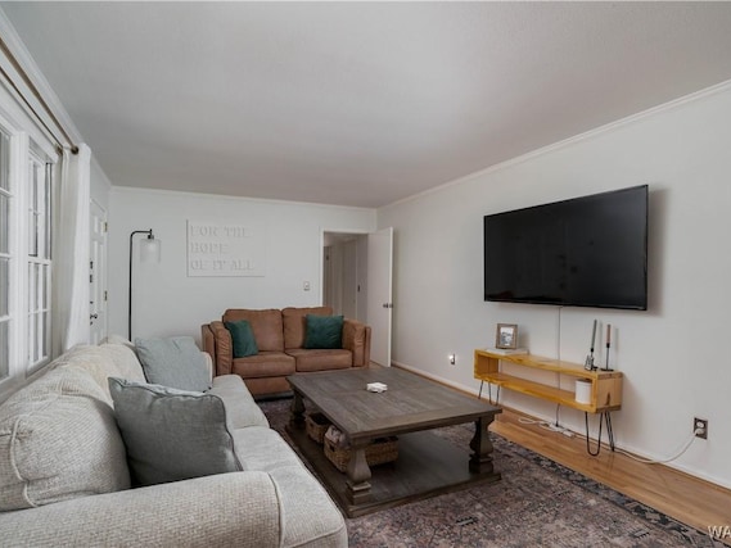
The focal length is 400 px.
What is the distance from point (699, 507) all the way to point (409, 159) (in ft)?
10.3

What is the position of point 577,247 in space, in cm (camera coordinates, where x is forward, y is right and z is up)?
(313, 162, 21)

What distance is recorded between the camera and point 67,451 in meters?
1.02

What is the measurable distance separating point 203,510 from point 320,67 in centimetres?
206

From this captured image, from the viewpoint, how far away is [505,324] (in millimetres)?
3902

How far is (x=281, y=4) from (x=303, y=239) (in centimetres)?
435

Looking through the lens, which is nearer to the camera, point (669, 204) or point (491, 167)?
point (669, 204)

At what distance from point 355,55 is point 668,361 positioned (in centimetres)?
272

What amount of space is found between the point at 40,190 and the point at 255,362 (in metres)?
2.28

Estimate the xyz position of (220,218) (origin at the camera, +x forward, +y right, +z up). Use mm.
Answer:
(5425, -1962, 743)

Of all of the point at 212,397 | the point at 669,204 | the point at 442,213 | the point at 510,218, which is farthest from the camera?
the point at 442,213

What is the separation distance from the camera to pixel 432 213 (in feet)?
16.7

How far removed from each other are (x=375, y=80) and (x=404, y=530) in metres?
2.36

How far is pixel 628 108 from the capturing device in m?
2.74

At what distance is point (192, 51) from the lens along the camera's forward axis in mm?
2010

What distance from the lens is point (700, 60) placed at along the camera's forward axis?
2.16 meters

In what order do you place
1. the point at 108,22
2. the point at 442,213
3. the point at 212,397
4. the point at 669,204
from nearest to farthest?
the point at 212,397, the point at 108,22, the point at 669,204, the point at 442,213

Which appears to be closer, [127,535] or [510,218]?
[127,535]

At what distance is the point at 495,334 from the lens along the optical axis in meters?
4.08

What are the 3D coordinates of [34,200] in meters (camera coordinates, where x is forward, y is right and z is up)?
(2.29, -1.91, 0.42)

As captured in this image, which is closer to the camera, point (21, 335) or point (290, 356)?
point (21, 335)

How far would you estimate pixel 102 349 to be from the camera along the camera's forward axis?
6.89 ft

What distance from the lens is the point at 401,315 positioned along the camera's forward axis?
576 cm
